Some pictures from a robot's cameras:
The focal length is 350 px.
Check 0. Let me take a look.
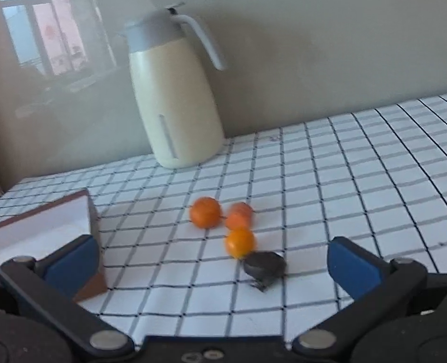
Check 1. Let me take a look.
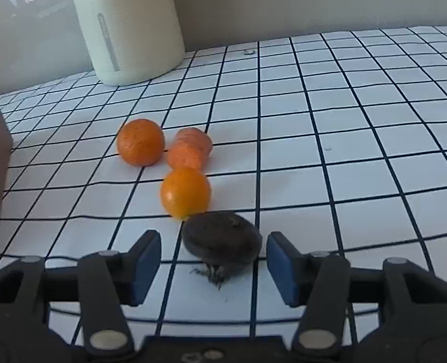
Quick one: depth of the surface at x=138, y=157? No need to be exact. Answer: 268 mm
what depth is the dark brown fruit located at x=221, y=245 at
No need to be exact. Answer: 174 mm
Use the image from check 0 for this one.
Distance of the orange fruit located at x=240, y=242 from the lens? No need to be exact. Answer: 352 mm
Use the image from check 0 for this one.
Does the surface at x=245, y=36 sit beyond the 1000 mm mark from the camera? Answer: nope
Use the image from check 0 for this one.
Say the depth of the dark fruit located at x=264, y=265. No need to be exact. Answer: 311 mm
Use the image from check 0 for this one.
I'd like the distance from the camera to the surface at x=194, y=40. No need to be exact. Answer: 586 mm
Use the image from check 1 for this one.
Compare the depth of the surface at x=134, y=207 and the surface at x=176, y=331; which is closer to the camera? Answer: the surface at x=176, y=331
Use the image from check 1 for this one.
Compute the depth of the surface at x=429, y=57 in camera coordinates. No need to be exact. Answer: 351 mm
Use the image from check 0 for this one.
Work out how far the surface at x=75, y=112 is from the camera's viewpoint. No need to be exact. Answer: 721 mm
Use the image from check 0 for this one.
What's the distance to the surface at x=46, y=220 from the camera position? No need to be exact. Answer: 509 mm
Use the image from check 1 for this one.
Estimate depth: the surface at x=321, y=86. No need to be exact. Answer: 336 mm
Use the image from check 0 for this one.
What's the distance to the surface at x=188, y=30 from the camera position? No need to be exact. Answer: 572 mm
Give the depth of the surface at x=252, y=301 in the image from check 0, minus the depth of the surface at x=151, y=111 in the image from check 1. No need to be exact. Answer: -56 mm
